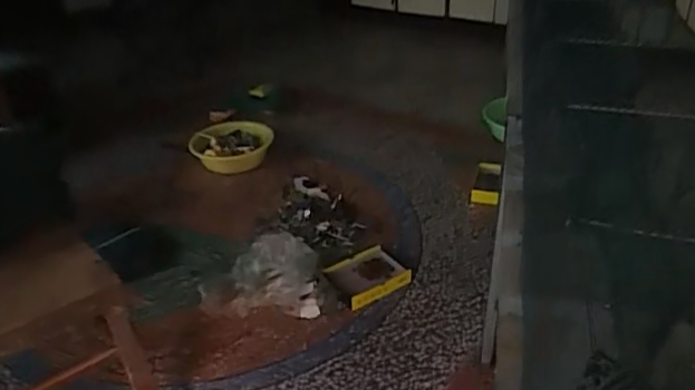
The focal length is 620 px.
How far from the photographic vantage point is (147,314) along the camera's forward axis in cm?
167.8

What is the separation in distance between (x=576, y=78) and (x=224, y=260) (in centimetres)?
105.2

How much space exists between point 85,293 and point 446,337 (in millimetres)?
881

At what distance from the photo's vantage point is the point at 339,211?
196.3 centimetres

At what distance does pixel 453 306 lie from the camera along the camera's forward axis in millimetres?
1691

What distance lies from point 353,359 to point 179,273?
55.8 cm

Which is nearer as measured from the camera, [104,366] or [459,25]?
[104,366]

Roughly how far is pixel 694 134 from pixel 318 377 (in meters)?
1.001

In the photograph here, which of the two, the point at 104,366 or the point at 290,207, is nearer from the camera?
the point at 104,366

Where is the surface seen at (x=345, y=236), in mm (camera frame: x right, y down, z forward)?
(-7, 126, 1871)

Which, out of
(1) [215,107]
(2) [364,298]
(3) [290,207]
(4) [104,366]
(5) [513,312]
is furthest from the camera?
(1) [215,107]

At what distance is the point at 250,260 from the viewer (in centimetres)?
171.3

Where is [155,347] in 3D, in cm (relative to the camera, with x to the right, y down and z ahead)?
(-49.2, 39.0, 158.7)

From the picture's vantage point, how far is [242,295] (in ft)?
5.376

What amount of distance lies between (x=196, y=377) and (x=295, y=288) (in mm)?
328

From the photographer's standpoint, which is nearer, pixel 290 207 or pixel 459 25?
pixel 290 207

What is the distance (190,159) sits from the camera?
2065 mm

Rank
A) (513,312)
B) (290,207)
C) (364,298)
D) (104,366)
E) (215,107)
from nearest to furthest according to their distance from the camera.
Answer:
(513,312) < (104,366) < (364,298) < (290,207) < (215,107)

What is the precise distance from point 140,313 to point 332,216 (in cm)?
62.9

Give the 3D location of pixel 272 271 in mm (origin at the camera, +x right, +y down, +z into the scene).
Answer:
(-203, 207, 1687)

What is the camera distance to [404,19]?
7.931 ft

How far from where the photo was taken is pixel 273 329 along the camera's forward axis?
161.2 centimetres

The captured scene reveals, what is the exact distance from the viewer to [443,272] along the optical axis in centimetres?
181.1
